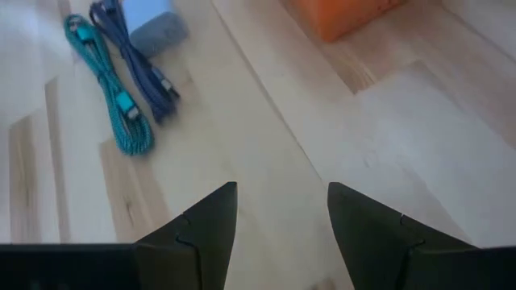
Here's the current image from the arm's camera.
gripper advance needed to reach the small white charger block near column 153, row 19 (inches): 4.5
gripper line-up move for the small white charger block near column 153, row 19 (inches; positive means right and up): (-3.4, 3.0)
